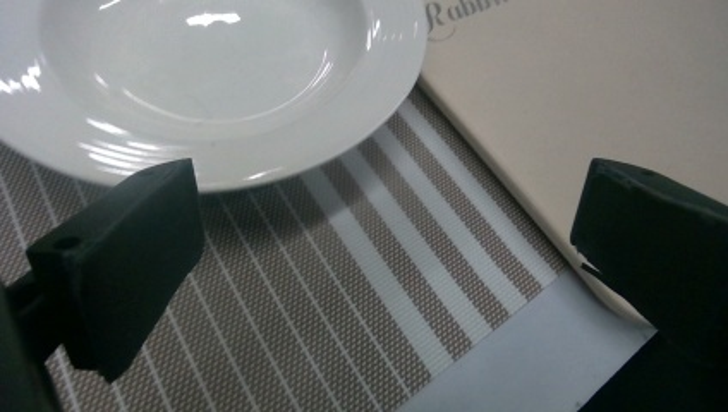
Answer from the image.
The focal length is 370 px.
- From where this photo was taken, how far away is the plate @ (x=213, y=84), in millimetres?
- 193mm.
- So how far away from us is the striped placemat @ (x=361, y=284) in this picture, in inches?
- 6in.
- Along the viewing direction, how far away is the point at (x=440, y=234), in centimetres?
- 18cm.
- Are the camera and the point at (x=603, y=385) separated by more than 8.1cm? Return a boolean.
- True
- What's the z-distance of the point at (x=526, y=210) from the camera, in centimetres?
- 19cm.
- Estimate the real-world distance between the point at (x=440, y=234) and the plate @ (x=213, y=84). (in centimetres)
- 14cm.
